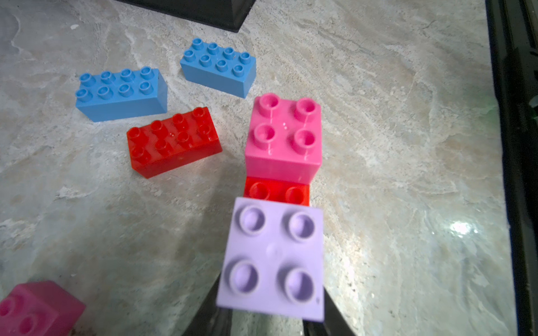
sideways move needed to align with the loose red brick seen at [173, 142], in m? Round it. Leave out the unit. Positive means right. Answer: -0.07
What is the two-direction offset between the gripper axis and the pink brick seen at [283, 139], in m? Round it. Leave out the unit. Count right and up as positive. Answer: 0.01, 0.07
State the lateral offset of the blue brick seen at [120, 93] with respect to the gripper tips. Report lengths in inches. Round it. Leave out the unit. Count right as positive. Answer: -5
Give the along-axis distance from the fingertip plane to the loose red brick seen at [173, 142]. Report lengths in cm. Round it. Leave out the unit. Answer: 7
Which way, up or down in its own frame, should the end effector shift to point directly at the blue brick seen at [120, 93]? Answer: up
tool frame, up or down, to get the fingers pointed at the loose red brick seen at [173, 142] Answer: up
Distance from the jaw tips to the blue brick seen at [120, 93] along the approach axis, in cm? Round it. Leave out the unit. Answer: 10
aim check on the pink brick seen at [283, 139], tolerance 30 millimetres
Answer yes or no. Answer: no
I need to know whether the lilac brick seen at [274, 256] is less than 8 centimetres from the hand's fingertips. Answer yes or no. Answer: yes
